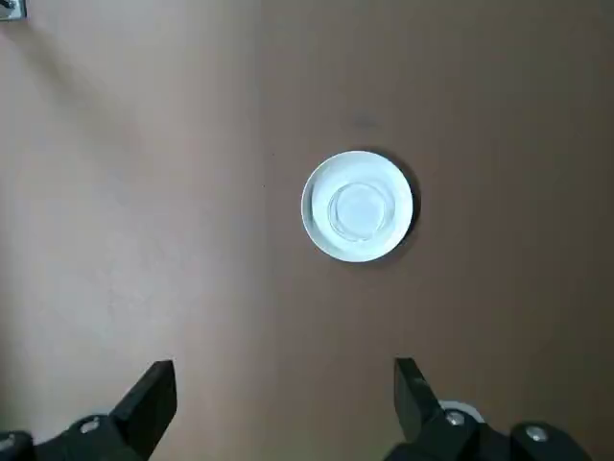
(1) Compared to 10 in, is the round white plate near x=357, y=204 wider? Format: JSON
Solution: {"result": false}
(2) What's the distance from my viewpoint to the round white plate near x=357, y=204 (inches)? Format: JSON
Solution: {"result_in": 24.9}
